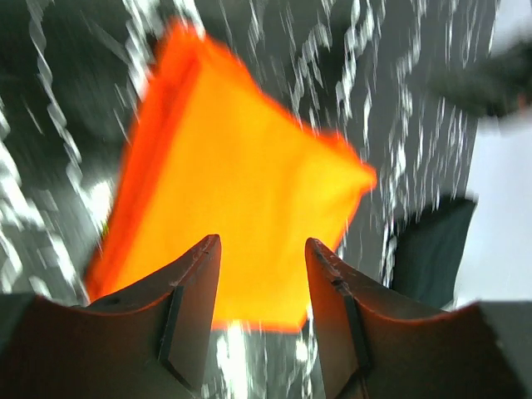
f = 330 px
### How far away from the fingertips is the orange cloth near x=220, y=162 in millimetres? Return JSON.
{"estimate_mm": 122}

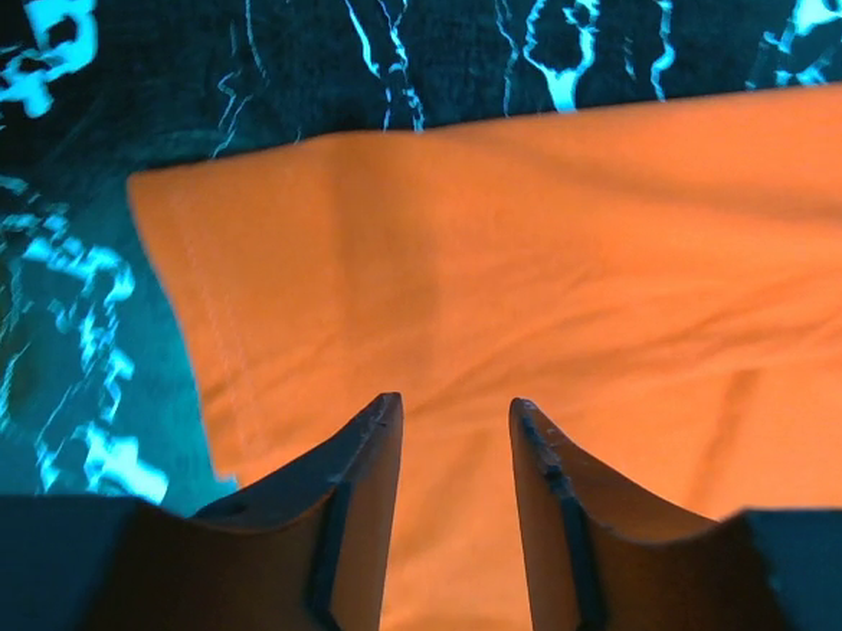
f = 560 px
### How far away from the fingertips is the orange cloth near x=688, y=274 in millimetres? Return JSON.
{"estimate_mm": 121}

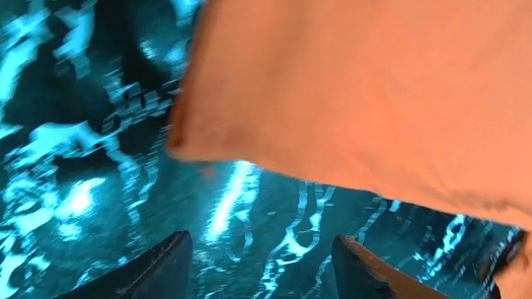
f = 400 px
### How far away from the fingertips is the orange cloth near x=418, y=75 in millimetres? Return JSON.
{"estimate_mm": 140}

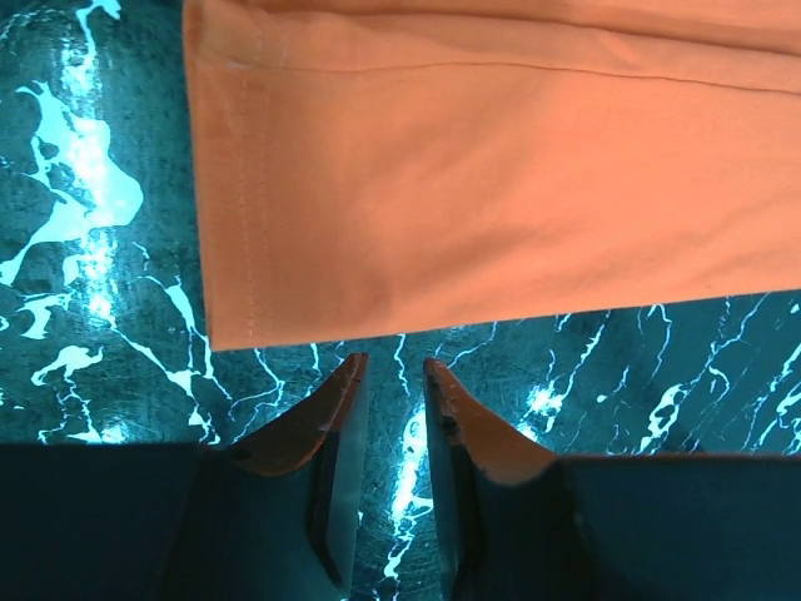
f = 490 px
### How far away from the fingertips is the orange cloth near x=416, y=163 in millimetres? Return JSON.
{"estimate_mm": 65}

